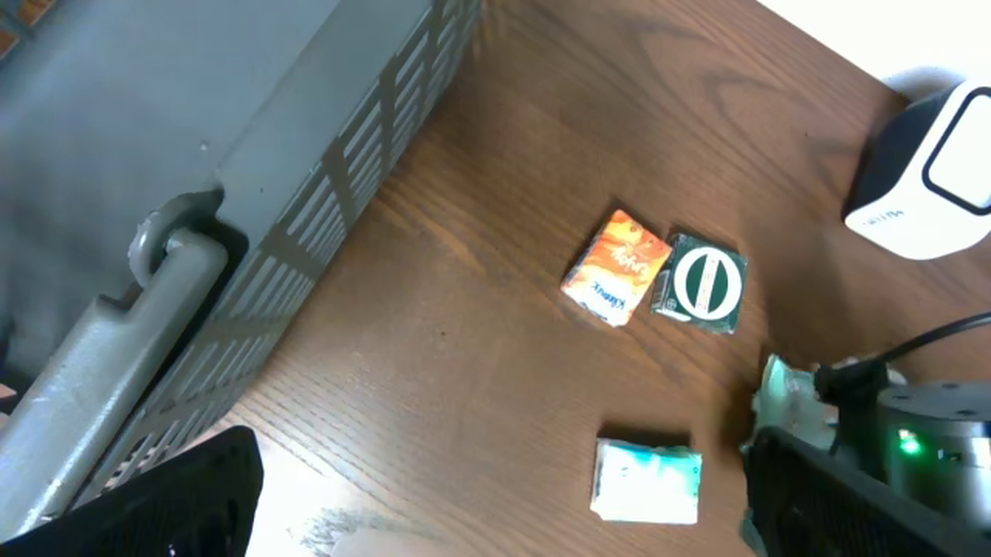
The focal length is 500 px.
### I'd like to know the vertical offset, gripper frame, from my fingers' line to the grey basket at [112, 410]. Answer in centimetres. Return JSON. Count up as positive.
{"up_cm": 1.1}

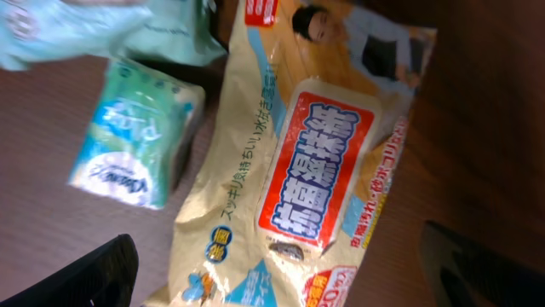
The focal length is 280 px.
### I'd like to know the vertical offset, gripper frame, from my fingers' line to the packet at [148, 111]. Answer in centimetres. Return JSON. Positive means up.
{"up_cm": 3.2}

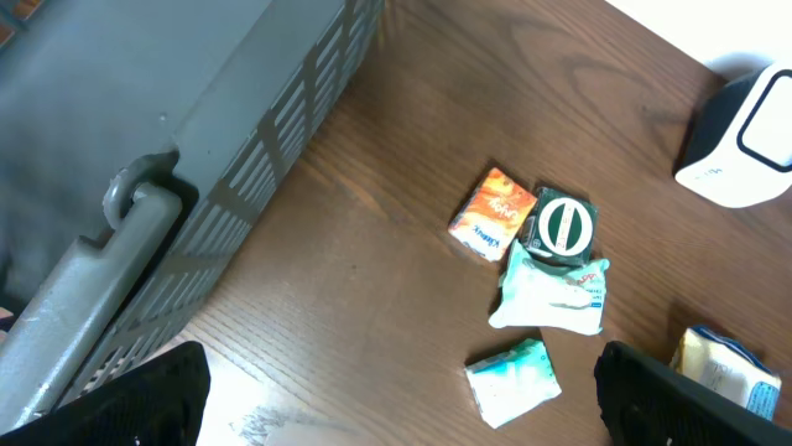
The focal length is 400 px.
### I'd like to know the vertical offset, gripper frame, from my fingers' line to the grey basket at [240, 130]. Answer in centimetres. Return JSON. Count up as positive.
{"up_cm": 4.7}

